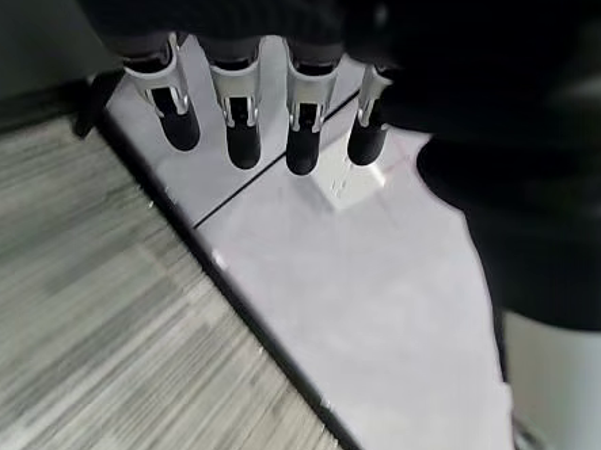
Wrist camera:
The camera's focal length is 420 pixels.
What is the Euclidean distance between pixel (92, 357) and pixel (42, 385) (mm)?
roughly 75 millimetres
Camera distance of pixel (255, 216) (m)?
I'd estimate 0.736 metres.
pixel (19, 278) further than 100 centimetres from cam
No.
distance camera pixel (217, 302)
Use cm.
82.8 centimetres from the camera.
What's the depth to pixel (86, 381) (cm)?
62.5 centimetres or so.
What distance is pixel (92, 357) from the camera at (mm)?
Looks like 645 millimetres.
